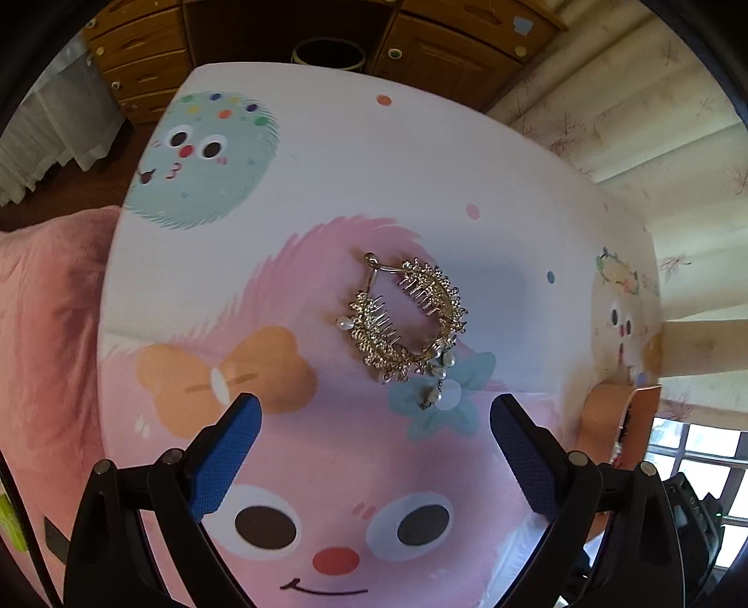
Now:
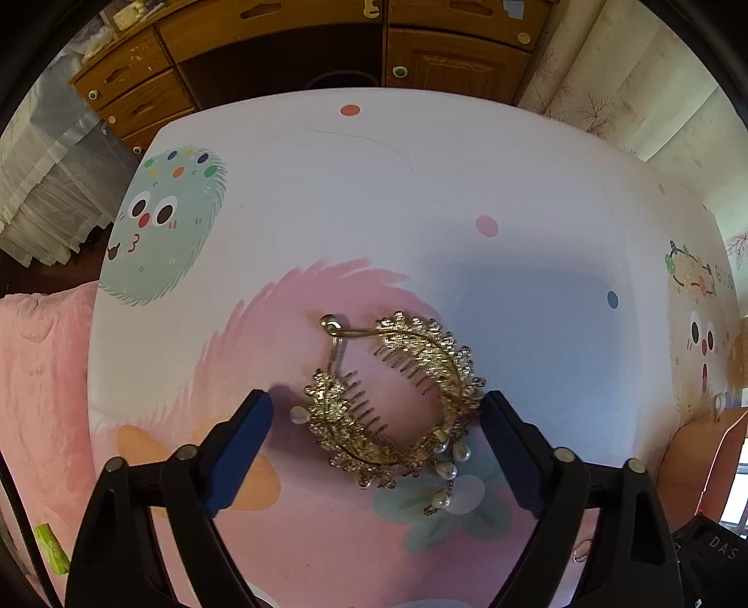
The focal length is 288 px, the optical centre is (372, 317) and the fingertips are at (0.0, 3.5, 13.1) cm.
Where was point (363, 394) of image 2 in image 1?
[387, 312]
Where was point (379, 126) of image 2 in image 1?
[407, 119]
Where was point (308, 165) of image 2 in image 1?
[351, 138]
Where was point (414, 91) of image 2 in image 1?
[432, 95]
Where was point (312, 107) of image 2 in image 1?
[353, 89]
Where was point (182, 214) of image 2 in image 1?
[233, 153]
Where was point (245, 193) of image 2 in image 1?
[297, 148]
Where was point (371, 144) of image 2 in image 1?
[399, 133]
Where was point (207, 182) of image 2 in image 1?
[259, 130]
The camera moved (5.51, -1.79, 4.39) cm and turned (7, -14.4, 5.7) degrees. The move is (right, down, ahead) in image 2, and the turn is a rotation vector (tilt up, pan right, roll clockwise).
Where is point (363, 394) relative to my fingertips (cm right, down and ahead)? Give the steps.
Match in image 1: (387, 312)
Lens distortion: small
Without the rotation = (387, 312) rotated by (-7, 14.4, -5.7) degrees = (464, 343)
Parallax in x = 464 - 363 = 101 px
Pixels from centre = 464 - 372 = 92 px
Depth = (focal length × move right - pixels from centre × move ahead) / parallax = (288 × 5.51 - 92 × 4.39) / 101 = (1586.88 - 403.88) / 101 = 1183 / 101 = 11.7 cm
Right of the camera = (x - centre x) × depth / focal length = (363 - 372) × 11.7 / 288 = -0.4 cm
Down from the camera = (y - centre y) × depth / focal length = (394 - 317) × 11.7 / 288 = 3.1 cm
Offset = (right, down, depth) - fingertips = (-0.4, 3.1, 11.7) - (0.0, 3.5, 13.1) = (-0.4, -0.4, -1.4) cm
Between the fingers? yes
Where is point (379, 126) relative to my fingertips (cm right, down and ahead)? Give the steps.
Match in image 1: (407, 119)
Lens distortion: noticeable, but triangulation still works here
Without the rotation = (407, 119) rotated by (-7, 14.4, -5.7) degrees = (460, 152)
Parallax in x = 460 - 379 = 81 px
Pixels from centre = 460 - 372 = 88 px
Depth = (focal length × move right - pixels from centre × move ahead) / parallax = (288 × 5.51 - 88 × 4.39) / 81 = (1586.88 - 386.32) / 81 = 1200.56 / 81 = 14.8 cm
Right of the camera ≈ 0.5 cm
Down from the camera ≈ -11.6 cm
Offset = (right, down, depth) - fingertips = (0.5, -11.6, 14.8) - (0.0, 3.5, 13.1) = (0.5, -15.1, 1.7) cm
Between the fingers? no
